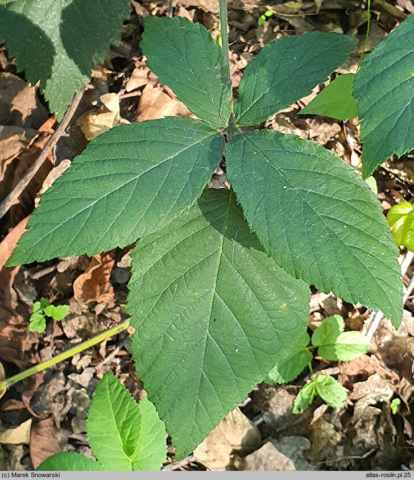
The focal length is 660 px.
(1) Checking: how far is the dry brown leaf near [228, 441] from my camera right now?
Solution: About 0.318 m from the camera.
(2) Taking depth into account, what's the distance between the dry brown leaf near [228, 441] and the green leaflet near [209, 317]?
Solution: Straight line: 0.126 m.
(3) If I'm looking through this camera, how far away is the green leaflet near [209, 317]?
Solution: It's 0.215 m away.
(4) Distance of point [338, 129] from the lens?
Solution: The camera is 0.343 m from point [338, 129].
(5) Tell me the distance from the viewpoint to point [102, 342].
Solution: Roughly 0.329 m.
(6) please estimate depth for point [13, 356]
Solution: About 0.325 m from the camera.
